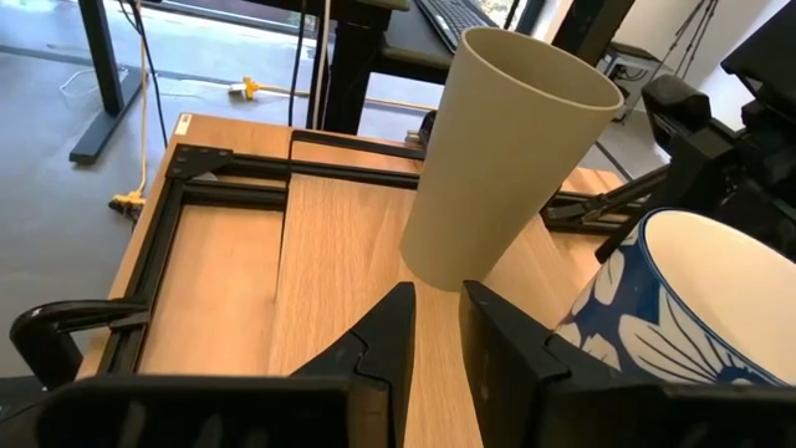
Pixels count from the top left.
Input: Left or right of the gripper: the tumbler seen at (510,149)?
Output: right
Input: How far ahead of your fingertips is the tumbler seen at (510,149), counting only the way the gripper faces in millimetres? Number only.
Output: 76
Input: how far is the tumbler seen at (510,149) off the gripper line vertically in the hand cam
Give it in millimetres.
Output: up: 28
